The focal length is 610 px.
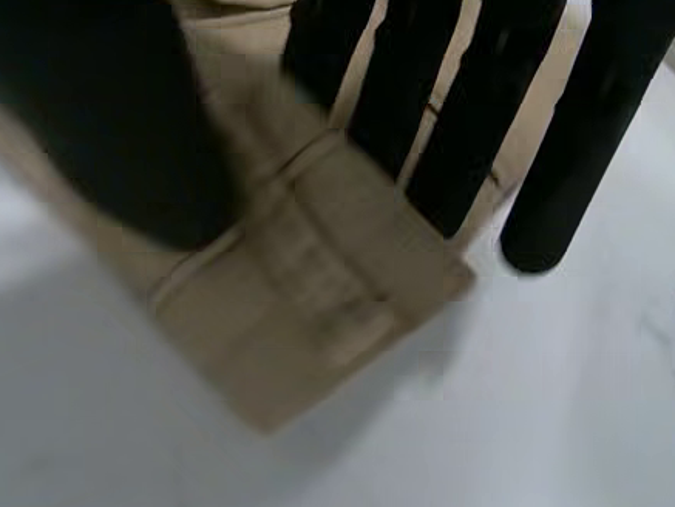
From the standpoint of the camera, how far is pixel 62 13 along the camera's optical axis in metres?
0.063

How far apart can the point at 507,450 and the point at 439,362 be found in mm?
30

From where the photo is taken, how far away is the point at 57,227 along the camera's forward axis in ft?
0.442

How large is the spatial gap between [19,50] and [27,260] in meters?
0.074

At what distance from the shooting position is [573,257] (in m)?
0.244

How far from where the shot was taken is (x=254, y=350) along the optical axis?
0.124m

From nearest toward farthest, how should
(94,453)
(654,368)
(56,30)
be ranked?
(56,30), (94,453), (654,368)

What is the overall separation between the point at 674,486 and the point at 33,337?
0.627ft

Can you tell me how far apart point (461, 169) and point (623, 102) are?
0.033 m

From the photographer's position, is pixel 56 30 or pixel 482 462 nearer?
pixel 56 30

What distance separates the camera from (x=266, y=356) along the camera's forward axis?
12.4cm

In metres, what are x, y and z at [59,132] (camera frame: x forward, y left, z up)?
(0.073, 0.033, 0.014)

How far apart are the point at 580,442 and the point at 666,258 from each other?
0.481ft

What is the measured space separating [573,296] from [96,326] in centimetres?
17.1

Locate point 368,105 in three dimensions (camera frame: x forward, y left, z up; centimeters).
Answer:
(13.6, -0.7, 3.3)

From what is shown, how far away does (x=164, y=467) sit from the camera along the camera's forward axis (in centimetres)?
11.7

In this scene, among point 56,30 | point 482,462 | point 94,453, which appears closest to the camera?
point 56,30

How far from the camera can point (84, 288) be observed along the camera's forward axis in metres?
0.130

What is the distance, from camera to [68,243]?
134 mm

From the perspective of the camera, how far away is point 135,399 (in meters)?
0.122

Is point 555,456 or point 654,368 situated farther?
point 654,368

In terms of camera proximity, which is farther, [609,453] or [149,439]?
[609,453]

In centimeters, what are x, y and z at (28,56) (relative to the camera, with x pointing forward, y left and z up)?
(6.5, 3.3, 2.1)
